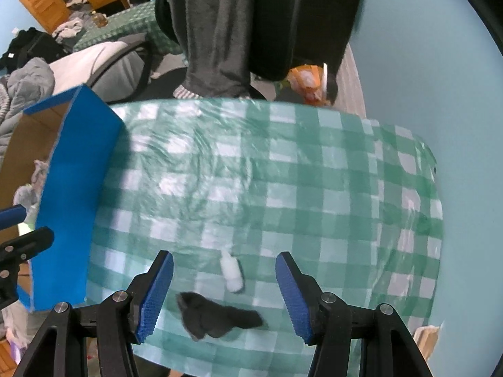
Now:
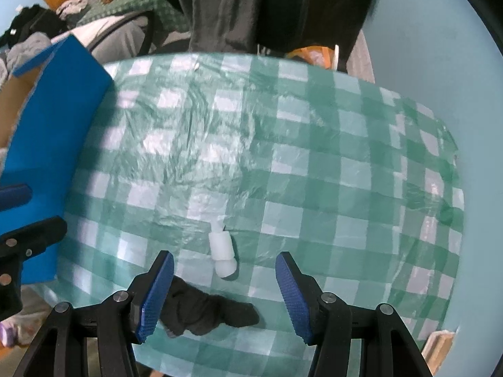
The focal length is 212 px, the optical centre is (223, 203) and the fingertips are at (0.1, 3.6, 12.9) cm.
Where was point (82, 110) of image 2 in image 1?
[100, 154]
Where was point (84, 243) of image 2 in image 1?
[112, 270]
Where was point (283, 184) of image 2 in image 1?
[276, 216]
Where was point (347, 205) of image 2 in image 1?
[329, 229]
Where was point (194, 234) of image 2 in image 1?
[208, 259]
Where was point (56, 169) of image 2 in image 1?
[83, 207]
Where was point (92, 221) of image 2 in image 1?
[119, 251]
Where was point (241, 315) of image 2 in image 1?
[248, 320]
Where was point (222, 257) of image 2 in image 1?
[231, 276]
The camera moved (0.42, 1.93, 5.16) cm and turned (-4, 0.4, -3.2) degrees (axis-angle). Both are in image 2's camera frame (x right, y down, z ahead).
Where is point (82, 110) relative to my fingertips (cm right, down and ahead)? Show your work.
Match in image 1: (100, 154)
Lens distortion: too large to triangulate
Depth by eye ≈ 21.1 cm
Right of the camera ≈ -18.4 cm
Down from the camera ≈ -12.1 cm
Offset = (right, down, depth) − fingertips = (-18.4, -12.1, 21.1) − (0.1, 3.6, 12.9) = (-18.5, -15.7, 8.2) cm
Is that point where the fingertips would close? no
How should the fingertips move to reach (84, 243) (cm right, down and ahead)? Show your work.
Match in image 1: (112, 270)
Lens distortion: too large to triangulate
Depth by eye ≈ 20.8 cm
Right of the camera ≈ -16.4 cm
Down from the camera ≈ 4.8 cm
Offset = (right, down, depth) − fingertips = (-16.4, 4.8, 20.8) − (0.1, 3.6, 12.9) = (-16.5, 1.2, 7.9) cm
Is that point where the fingertips would close? no
